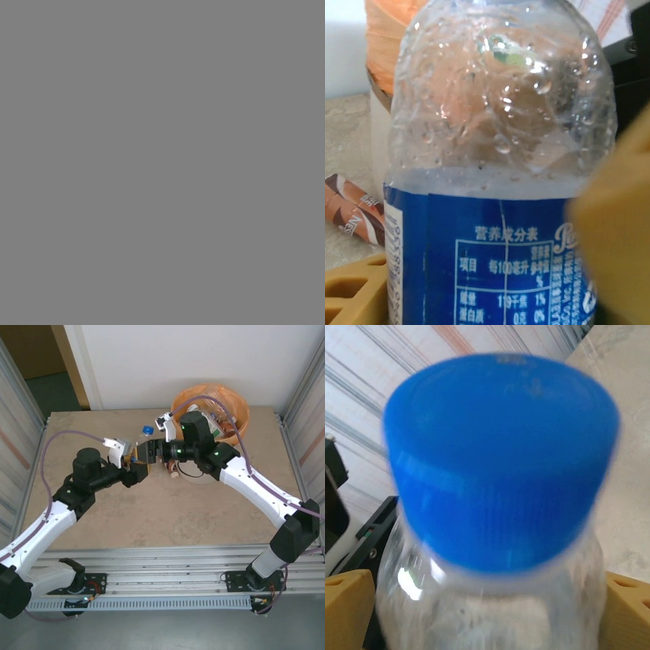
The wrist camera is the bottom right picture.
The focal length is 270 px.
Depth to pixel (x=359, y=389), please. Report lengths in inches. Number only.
21
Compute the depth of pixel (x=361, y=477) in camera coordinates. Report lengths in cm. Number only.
61
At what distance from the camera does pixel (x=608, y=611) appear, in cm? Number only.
8
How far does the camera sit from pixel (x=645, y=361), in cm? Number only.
50
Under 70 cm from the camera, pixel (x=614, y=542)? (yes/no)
Yes
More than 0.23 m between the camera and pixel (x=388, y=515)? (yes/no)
No
